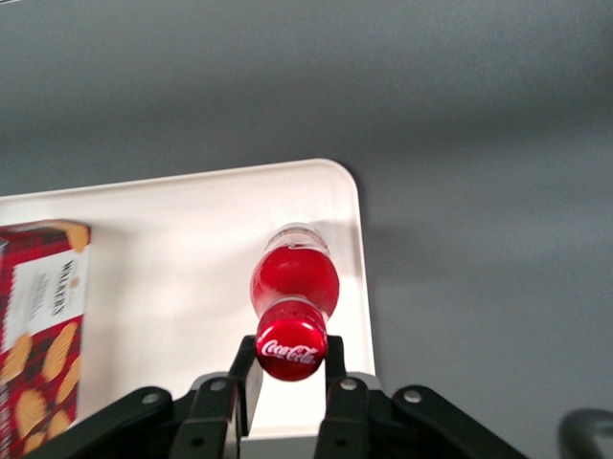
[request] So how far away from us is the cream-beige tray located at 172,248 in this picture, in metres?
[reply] 0.343
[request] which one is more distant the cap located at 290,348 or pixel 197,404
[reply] cap located at 290,348
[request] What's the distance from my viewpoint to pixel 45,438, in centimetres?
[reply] 30.9
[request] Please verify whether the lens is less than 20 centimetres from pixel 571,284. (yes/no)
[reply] no
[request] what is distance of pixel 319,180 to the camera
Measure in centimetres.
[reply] 33.2
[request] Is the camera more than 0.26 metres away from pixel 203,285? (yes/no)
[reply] yes
